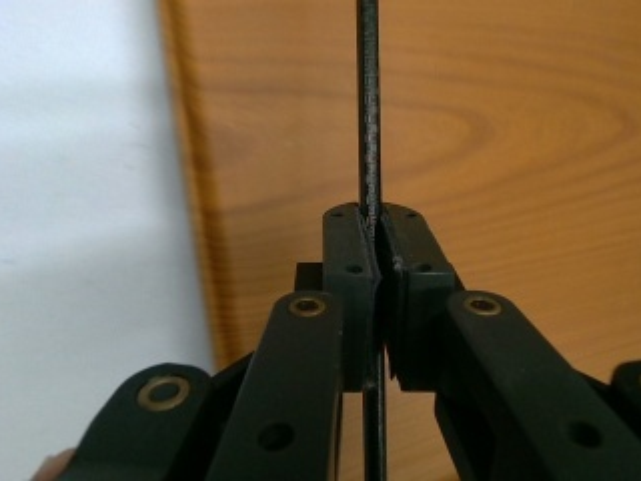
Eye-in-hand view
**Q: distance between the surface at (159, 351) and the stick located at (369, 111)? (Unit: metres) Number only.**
0.086

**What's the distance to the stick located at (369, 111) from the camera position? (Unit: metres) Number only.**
0.103

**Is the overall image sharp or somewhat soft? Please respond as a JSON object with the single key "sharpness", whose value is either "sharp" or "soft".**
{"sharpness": "soft"}

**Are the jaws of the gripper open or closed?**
The jaws of the gripper are closed.

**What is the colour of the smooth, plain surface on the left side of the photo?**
White or pale bluish-grey

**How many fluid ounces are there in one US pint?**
There are 16 US fluid ounces in one US pint.

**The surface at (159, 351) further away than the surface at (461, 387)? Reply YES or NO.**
YES

